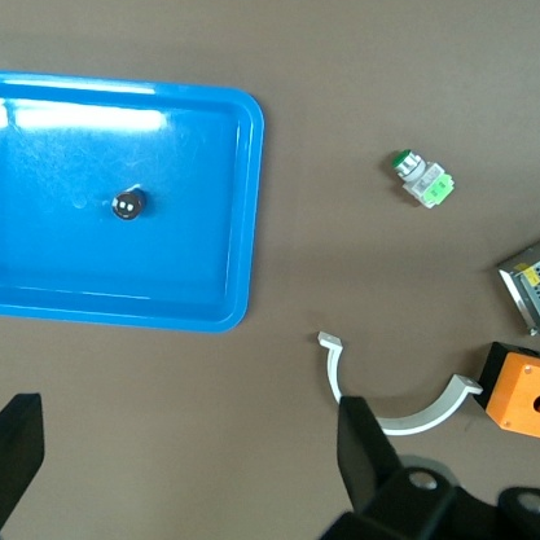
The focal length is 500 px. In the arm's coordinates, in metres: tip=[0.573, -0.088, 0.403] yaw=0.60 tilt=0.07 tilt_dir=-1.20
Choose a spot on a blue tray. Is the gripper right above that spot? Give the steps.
Blue tray: at (104, 196)
Spot straight below the gripper: (218, 235)
Error right in the picture ≈ -0.127 m
Error up in the picture ≈ 0.047 m
Picture right, in the arm's axes = (cos(yaw), sin(yaw)) = (cos(0.60), sin(0.60)) = (0.825, 0.565)
Picture up, in the arm's axes = (-sin(yaw), cos(yaw)) = (-0.565, 0.825)
Move = error right × picture right + error up × picture up = -0.127 × (0.825, 0.565) + 0.047 × (-0.565, 0.825) = (-0.131, -0.033) m
Goal = tip + move = (0.573, -0.088) + (-0.131, -0.033) = (0.442, -0.121) m
Distance to move = √((-0.131)² + (-0.033)²) = 0.135 m
Lined up (within 0.02 m)? 0.135 ≥ 0.02, so no
